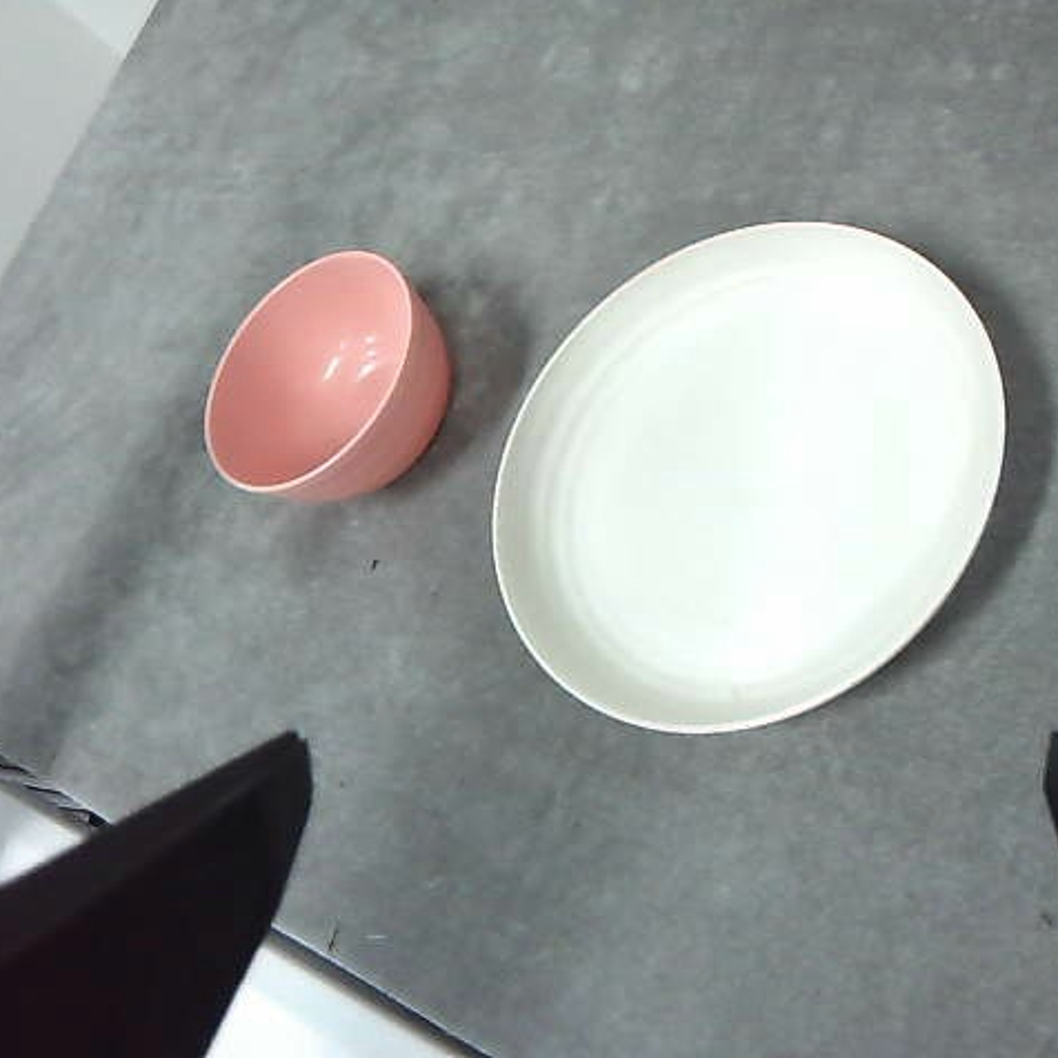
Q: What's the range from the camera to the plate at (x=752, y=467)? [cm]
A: I'd estimate 37.8cm.
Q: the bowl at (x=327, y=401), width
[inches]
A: It measures about 4.6in.
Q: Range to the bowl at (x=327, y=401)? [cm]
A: Somewhere near 50.0cm.
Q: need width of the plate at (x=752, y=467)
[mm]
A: About 198mm, judging by the image.
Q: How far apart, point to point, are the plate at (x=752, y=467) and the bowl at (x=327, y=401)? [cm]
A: Close to 23.9cm.
